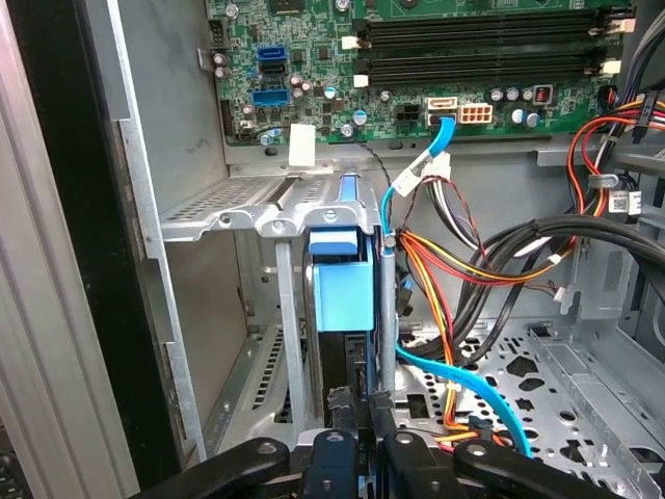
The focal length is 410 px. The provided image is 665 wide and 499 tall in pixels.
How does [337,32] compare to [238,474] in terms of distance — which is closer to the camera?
[238,474]

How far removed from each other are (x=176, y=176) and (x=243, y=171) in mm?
85

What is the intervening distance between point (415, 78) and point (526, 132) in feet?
0.266

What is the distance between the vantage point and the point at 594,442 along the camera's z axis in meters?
0.216

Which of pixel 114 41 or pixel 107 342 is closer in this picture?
pixel 114 41

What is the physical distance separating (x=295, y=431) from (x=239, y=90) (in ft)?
0.671

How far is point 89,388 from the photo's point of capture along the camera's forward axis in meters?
0.369

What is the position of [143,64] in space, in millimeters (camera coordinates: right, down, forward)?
(-83, -83, 179)

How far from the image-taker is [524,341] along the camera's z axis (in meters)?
0.313

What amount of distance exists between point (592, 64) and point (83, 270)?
283 millimetres

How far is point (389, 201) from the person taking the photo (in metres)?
0.232

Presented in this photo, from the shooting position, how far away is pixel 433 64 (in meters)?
0.247

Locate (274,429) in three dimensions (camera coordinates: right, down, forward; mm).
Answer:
(-30, 91, 211)

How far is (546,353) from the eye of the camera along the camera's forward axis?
0.290 metres

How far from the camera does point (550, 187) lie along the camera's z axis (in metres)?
0.287

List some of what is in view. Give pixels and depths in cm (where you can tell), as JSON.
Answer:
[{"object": "thin blue data cable", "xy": [457, 378]}, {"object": "disk", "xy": [342, 297], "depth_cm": 15.1}]

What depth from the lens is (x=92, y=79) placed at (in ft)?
0.377

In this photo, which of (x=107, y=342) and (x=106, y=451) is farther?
(x=106, y=451)
